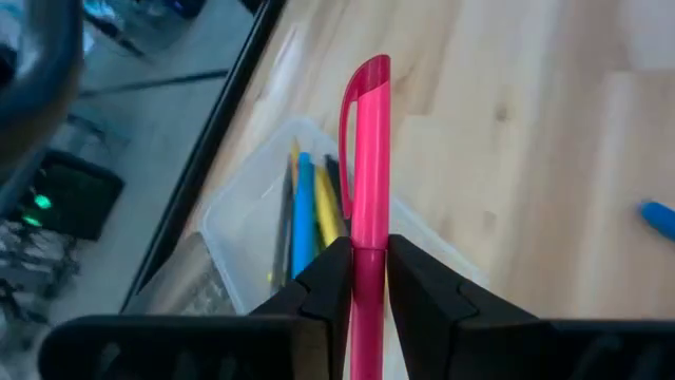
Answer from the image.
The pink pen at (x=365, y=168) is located 1.1 in from the end effector's fingertips.
